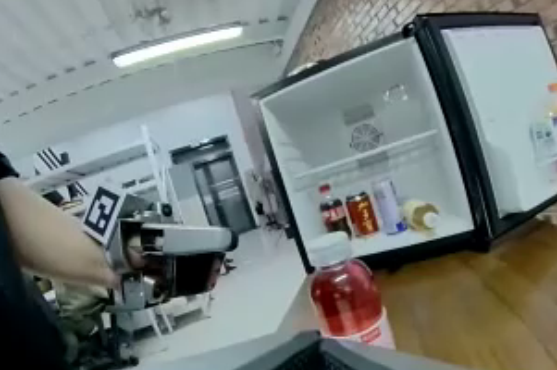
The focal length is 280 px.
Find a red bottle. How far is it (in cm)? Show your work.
Pixel: (348, 298)
Opposite edges: (315, 303), (375, 285)
Size in the image = sqrt((375 - 315)^2 + (303 - 285)^2) = 63 px
Real size: about 5.9 cm
Depth = focal length * real size / size in the image = 280 * 5.9 / 63 = 26.2 cm
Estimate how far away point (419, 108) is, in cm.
72.9
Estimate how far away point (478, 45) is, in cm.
49.7
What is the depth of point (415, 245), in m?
0.590
